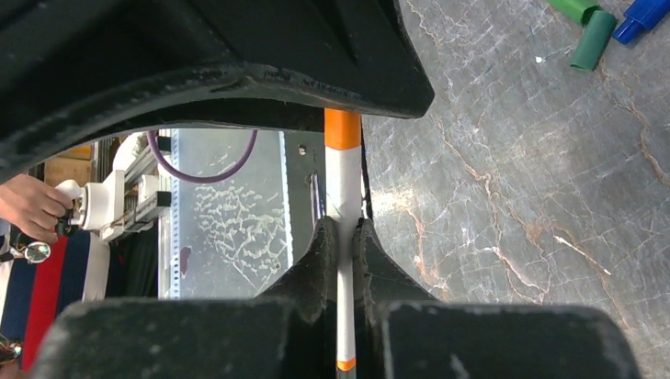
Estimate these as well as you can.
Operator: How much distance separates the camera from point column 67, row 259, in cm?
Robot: 90.8 centimeters
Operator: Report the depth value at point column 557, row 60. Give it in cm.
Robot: 22.9 centimeters
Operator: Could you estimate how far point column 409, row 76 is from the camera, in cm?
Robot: 12.7 centimeters
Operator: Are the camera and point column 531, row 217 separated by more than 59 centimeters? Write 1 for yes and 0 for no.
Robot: 0
